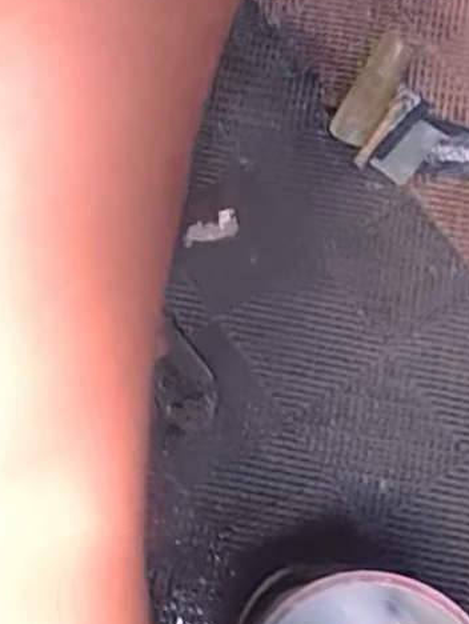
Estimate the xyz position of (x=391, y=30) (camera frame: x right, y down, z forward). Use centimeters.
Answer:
(26.0, -47.0, 137.1)

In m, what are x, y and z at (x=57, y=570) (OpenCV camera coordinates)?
(-0.051, 0.074, 0.217)

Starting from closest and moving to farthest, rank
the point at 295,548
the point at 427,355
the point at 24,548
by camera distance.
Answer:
the point at 24,548 < the point at 295,548 < the point at 427,355

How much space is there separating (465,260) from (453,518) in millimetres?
421

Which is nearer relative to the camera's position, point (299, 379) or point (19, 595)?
point (19, 595)

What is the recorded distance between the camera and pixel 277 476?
121.7 centimetres

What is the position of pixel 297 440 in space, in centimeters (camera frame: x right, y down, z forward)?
(9.9, 20.5, 123.6)

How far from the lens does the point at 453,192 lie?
4.427 ft

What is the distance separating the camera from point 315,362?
4.197 feet

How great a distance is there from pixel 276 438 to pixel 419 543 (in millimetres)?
268

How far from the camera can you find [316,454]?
1234mm

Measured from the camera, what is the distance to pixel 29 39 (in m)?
0.172

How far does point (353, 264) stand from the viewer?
1.334 meters

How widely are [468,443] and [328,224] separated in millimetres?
421

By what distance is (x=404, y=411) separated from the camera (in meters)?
1.265

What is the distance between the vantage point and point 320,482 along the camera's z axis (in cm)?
121.8

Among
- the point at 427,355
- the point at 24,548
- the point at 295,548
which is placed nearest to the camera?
the point at 24,548

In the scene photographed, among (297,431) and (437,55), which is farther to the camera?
(437,55)

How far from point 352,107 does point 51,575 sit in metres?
1.238

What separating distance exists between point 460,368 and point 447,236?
0.223 meters

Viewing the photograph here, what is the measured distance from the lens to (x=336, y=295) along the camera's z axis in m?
1.324

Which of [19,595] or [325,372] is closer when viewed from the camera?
[19,595]

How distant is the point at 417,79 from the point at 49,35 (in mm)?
1308
